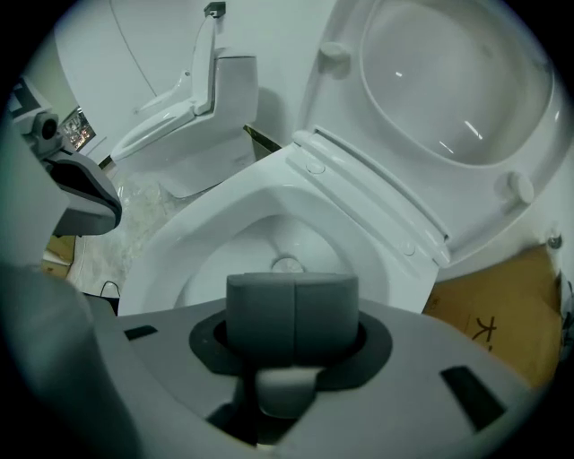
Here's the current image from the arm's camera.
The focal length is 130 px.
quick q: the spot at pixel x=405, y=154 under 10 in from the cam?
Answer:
yes
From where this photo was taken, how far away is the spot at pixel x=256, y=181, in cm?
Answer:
21.3 cm
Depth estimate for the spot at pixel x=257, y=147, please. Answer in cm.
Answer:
94.2 cm
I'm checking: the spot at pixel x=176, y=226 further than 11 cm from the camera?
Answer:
yes
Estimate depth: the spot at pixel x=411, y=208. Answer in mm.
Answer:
170 mm
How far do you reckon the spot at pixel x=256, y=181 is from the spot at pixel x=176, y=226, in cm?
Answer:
14.2 cm
